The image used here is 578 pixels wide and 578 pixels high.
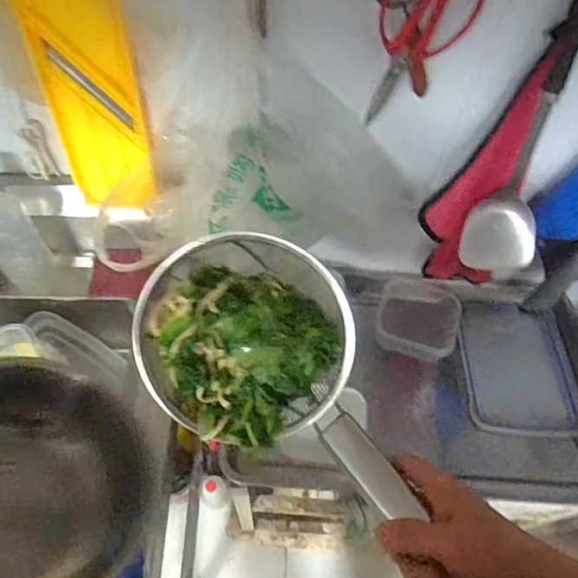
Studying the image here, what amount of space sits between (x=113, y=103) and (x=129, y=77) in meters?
0.037

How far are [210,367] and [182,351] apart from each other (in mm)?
31

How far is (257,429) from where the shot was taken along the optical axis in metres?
0.510

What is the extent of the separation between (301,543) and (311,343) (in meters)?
1.063

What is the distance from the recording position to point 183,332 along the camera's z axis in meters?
0.495

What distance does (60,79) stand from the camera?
0.568 metres

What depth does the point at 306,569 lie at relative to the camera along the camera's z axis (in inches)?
52.93

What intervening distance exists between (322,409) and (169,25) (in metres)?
0.428

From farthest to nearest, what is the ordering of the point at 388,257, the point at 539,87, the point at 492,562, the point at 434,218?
the point at 388,257 > the point at 434,218 > the point at 539,87 > the point at 492,562

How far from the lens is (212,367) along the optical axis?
0.504 metres

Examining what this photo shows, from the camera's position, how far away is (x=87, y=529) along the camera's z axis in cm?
54.7

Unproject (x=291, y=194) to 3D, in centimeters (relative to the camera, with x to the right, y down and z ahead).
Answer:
(0.3, -12.0, 66.1)

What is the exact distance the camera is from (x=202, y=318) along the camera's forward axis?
49.4 centimetres

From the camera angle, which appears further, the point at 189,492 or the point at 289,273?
the point at 189,492

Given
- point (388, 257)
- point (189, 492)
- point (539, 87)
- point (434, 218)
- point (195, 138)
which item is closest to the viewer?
point (539, 87)

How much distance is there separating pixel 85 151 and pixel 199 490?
0.907 meters

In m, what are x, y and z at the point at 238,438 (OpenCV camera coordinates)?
(-0.049, 0.142, 0.501)

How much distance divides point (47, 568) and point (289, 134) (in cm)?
52.4

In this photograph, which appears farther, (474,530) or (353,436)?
(353,436)

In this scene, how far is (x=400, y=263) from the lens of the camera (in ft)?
2.929

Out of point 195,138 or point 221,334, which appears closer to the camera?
point 221,334

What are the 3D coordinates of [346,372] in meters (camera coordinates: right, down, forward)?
(0.054, 0.079, 0.497)

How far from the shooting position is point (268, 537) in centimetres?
135.3
